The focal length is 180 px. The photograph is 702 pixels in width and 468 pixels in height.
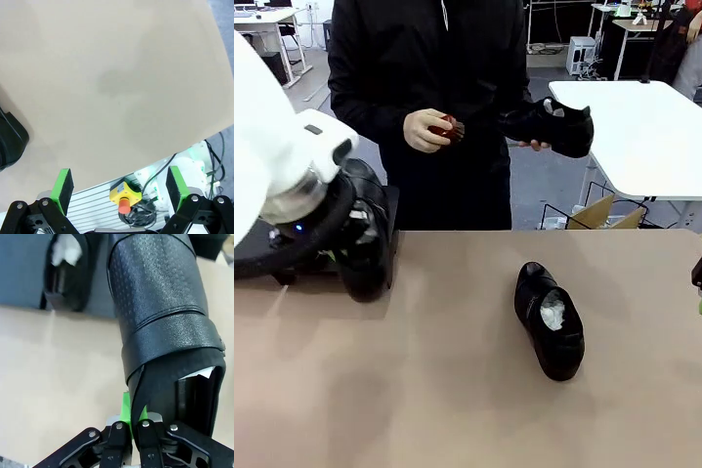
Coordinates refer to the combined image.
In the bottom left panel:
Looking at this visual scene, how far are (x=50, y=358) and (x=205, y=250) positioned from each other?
2.047 ft

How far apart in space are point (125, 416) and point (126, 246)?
0.418ft

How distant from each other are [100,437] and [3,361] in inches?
15.83

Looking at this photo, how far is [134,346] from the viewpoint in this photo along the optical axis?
10.9 centimetres

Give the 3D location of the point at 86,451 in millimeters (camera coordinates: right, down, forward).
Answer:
(-18, 57, 89)

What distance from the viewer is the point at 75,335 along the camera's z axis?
0.390 metres

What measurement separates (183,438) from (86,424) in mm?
325

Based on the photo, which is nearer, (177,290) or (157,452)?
(157,452)

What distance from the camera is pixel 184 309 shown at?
0.326 ft

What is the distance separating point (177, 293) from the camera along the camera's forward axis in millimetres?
103

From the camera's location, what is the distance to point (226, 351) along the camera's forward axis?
1.257ft

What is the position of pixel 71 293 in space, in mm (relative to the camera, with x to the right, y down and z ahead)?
(-68, -85, 249)

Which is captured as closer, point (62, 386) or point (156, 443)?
point (156, 443)

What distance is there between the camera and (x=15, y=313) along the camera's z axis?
0.397 m

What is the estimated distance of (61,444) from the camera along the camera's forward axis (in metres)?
0.363

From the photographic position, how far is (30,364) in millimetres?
383

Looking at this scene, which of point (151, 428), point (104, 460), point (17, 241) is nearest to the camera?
point (104, 460)
